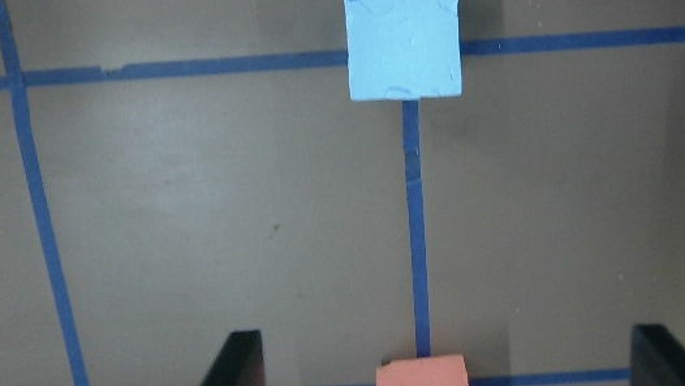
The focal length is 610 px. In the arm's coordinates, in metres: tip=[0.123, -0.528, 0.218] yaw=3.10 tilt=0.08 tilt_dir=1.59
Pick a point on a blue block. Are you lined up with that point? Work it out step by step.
Blue block: pixel (403, 24)
Going straight down, the gripper lands at: (415, 144)
Gap right in the image ≈ -0.007 m
Gap up in the image ≈ 0.078 m
Image right, in the arm's axes = (cos(yaw), sin(yaw)) = (cos(3.10), sin(3.10)) = (-0.999, 0.042)
Image up, in the arm's axes = (-sin(yaw), cos(yaw)) = (-0.042, -0.999)
Move = gap right × image right + gap up × image up = -0.007 × (-0.999, 0.042) + 0.078 × (-0.042, -0.999) = (0.004, -0.078) m
Target = tip + move = (0.123, -0.528) + (0.004, -0.078) = (0.127, -0.606) m
Distance to move = √(0.004² + (-0.078)²) = 0.078 m
Lined up (within 0.02 m)? 0.078 ≥ 0.02, so no
